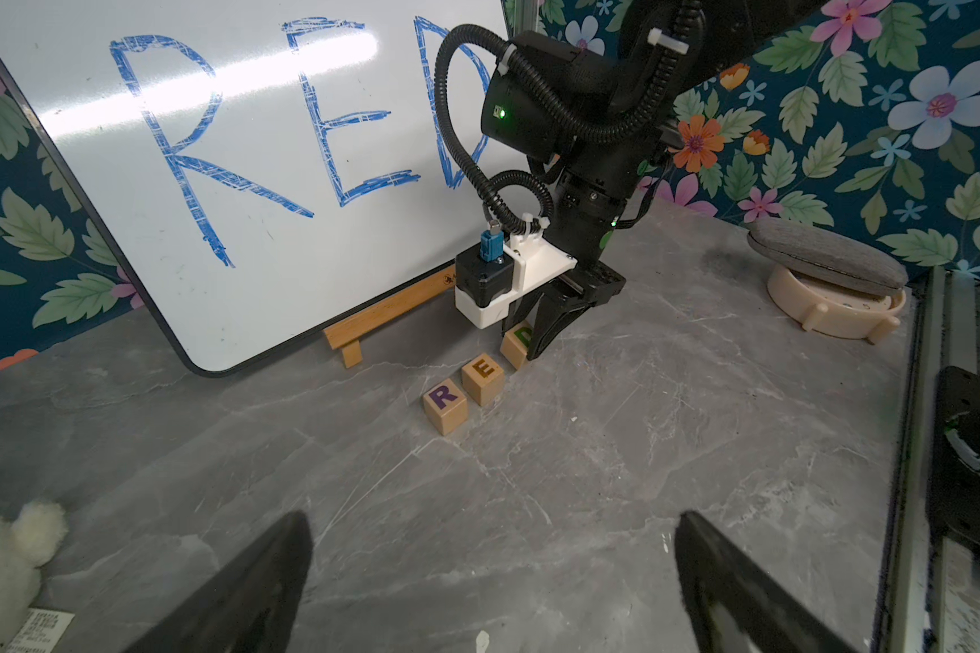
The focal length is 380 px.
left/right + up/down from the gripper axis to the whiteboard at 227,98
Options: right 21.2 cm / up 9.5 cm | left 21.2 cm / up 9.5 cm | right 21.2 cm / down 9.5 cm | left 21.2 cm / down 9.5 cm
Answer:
left 21.2 cm / up 9.5 cm
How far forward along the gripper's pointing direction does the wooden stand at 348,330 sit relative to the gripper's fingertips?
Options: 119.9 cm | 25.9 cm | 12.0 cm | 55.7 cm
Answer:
25.9 cm
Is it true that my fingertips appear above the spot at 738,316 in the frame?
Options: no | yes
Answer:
no
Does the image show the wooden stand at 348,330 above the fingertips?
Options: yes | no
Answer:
yes
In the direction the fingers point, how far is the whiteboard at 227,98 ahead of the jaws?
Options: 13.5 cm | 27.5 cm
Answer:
27.5 cm
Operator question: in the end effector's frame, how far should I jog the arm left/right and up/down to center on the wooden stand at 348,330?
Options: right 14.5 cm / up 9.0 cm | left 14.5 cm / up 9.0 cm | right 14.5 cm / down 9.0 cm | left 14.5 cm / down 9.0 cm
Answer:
left 14.5 cm / down 9.0 cm
